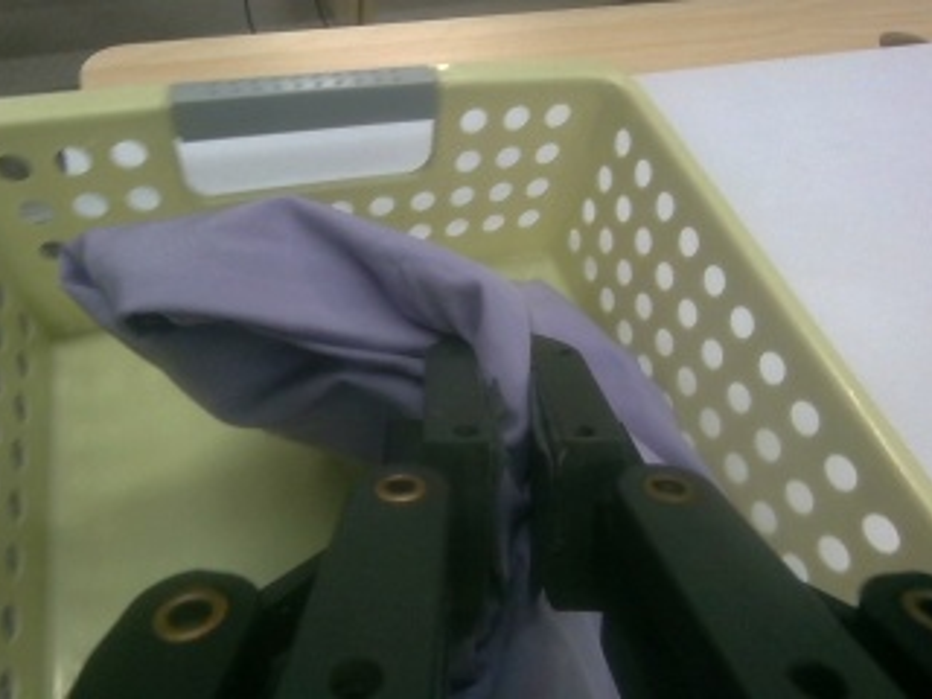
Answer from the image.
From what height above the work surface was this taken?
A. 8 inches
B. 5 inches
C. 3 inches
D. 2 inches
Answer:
A. 8 inches
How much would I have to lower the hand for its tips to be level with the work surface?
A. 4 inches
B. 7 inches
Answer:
A. 4 inches
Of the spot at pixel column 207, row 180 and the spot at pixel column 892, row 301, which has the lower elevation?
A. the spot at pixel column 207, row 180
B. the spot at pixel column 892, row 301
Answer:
B. the spot at pixel column 892, row 301
